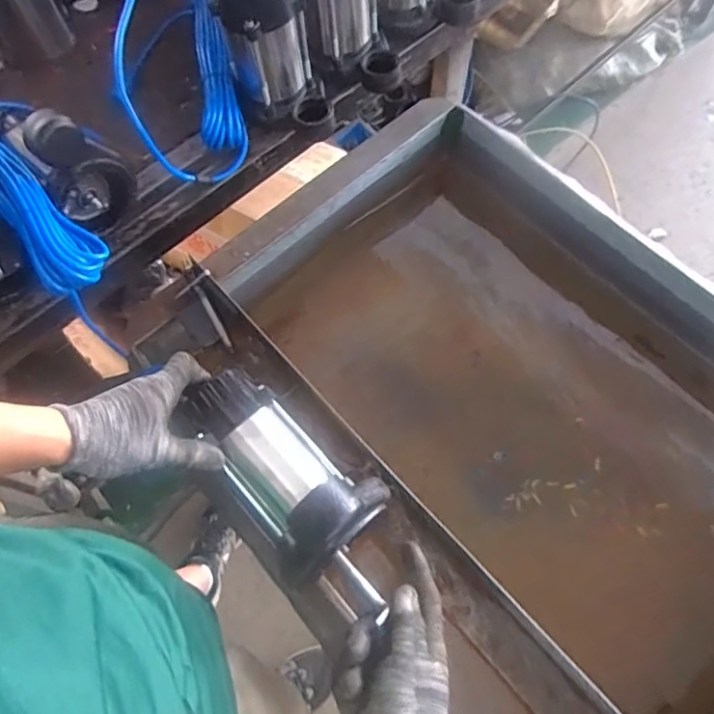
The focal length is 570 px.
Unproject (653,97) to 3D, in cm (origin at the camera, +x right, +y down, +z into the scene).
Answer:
(85.2, -75.0, 164.8)

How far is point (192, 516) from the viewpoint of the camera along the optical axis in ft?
4.226

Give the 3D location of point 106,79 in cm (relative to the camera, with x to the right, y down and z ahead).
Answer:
(-37.5, -41.6, 81.8)

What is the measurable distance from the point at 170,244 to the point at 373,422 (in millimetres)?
379

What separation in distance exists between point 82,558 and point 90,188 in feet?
1.502

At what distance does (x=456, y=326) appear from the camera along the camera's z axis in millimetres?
839

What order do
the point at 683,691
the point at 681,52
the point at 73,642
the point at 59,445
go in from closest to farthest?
the point at 73,642, the point at 59,445, the point at 683,691, the point at 681,52

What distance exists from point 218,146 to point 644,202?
1.286 meters

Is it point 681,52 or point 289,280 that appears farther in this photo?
point 681,52

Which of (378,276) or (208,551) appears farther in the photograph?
(208,551)

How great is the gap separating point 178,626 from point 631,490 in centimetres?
60.2

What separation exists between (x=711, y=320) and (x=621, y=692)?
1.486ft

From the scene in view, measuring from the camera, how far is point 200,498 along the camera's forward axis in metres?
1.296

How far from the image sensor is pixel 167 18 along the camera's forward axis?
843 mm

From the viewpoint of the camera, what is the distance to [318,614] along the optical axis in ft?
1.801

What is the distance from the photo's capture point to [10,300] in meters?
0.665

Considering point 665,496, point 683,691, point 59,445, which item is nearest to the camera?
point 59,445

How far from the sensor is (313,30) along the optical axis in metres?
0.736

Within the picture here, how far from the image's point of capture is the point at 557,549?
76.9 centimetres

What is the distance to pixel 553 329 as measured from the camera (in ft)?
2.678

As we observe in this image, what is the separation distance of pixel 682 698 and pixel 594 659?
9.3 cm

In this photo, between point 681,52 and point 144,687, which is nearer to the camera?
point 144,687

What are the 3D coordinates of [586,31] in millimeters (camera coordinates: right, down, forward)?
(643, -919, 1591)
